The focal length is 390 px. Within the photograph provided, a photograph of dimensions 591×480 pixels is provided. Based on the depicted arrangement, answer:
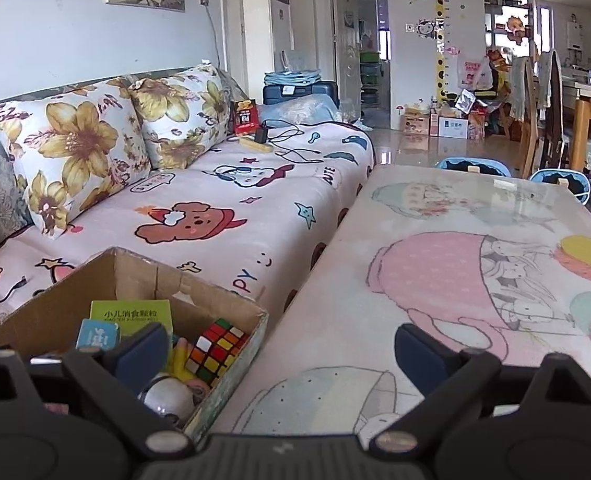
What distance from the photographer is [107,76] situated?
1228 millimetres

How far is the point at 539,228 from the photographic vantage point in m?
0.599

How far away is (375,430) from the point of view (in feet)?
0.906

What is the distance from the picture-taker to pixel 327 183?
3.640 feet

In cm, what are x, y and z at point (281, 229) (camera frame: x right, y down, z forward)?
(-2.9, -2.2, 81.9)

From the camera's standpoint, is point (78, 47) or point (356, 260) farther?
point (78, 47)

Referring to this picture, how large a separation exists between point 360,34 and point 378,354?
15.630 ft

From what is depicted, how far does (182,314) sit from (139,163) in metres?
0.794

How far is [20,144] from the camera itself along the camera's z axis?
2.325 feet

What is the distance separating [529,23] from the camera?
3.375 metres

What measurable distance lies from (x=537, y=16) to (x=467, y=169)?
4.137m

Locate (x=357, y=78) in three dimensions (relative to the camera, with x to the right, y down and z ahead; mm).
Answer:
(745, -1924, 4325)

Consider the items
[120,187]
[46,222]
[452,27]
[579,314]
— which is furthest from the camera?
[452,27]

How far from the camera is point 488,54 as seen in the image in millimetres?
3260

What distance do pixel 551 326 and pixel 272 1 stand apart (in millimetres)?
2827

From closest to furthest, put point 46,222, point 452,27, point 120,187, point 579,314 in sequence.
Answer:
point 579,314 → point 46,222 → point 120,187 → point 452,27

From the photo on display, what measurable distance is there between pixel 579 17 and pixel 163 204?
524.0cm

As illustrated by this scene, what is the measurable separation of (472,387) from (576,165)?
2.117 meters

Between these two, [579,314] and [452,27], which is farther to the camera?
[452,27]

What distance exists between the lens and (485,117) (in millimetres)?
3388

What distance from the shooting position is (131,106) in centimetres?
103.8

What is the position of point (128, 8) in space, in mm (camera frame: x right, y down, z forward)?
(-648, -909, 1227)

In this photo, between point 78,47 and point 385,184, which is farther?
point 78,47
